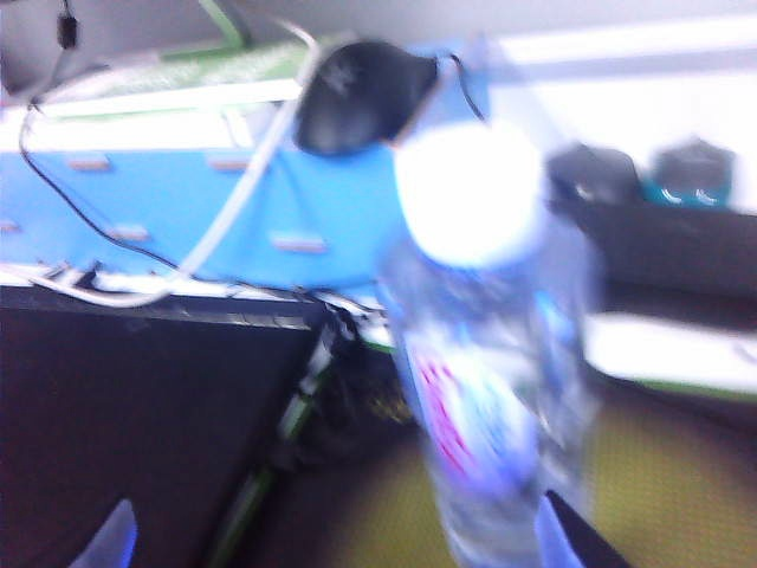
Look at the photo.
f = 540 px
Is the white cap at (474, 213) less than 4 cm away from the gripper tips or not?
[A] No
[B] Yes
A
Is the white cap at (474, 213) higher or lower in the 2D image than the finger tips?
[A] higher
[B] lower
A
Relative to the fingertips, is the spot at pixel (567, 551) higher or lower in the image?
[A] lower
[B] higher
A
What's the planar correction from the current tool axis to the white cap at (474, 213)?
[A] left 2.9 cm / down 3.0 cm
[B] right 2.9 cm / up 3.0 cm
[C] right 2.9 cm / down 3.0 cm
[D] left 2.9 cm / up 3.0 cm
B
